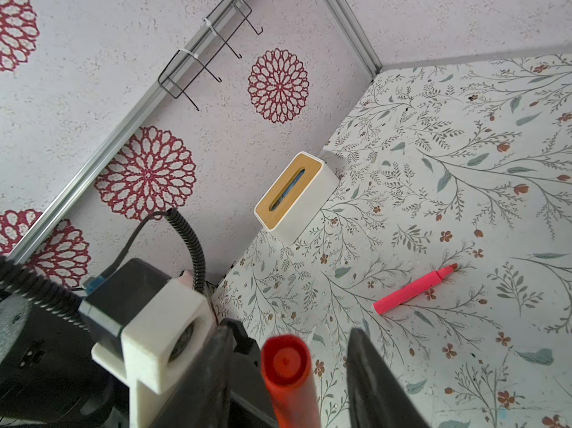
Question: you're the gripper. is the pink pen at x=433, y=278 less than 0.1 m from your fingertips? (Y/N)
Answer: N

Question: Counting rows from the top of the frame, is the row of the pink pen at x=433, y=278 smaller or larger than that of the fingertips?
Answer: smaller

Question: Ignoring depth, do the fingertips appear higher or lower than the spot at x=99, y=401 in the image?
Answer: higher

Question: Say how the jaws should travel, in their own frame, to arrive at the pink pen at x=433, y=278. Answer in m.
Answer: right: 0.187 m; down: 0.180 m; forward: 0.210 m

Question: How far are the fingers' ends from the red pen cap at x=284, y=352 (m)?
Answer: 0.014 m

